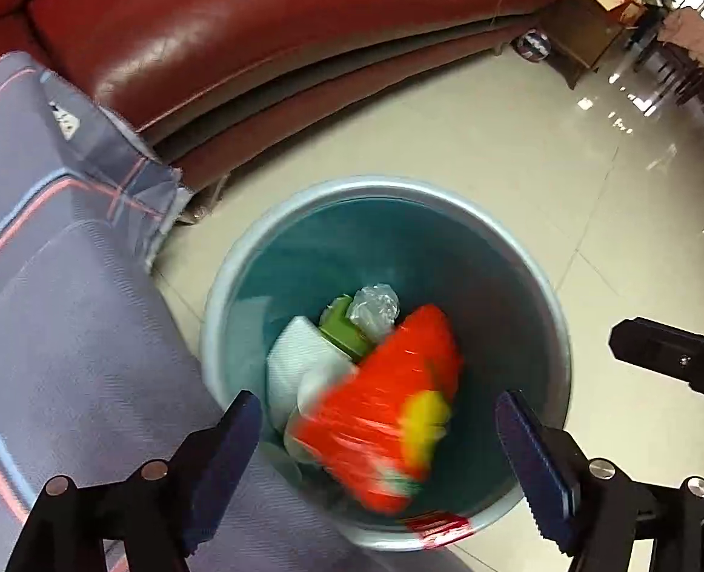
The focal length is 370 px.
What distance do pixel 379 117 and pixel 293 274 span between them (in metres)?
0.783

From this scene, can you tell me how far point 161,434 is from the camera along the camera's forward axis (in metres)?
0.114

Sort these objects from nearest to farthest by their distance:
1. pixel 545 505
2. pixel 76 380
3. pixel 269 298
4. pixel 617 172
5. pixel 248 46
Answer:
pixel 545 505
pixel 76 380
pixel 269 298
pixel 248 46
pixel 617 172

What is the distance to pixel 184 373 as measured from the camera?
0.420 ft

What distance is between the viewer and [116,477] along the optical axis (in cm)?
10.2

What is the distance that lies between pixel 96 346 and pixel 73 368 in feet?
0.045

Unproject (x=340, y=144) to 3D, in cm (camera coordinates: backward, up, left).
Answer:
(-84.3, 33.5, 3.2)

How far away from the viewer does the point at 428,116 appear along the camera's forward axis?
96.5cm

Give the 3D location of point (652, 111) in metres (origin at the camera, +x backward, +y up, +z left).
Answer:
(-1.790, 1.291, -2.096)

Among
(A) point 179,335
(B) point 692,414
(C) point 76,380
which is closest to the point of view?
(C) point 76,380

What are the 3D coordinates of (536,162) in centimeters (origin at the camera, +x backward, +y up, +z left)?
(-101.3, 39.2, -56.4)

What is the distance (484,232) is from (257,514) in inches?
9.06

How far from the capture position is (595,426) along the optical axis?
0.682m

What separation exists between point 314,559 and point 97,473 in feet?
0.281

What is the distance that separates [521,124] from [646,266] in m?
0.644

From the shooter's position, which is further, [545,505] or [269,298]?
[269,298]

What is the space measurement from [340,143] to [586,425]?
87.0 centimetres

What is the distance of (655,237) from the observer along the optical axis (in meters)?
1.056

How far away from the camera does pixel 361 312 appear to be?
0.347 metres

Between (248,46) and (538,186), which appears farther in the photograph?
(538,186)

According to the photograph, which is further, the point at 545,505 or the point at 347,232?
the point at 347,232

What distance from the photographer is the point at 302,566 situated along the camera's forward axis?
105 mm

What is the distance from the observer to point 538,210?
0.918m
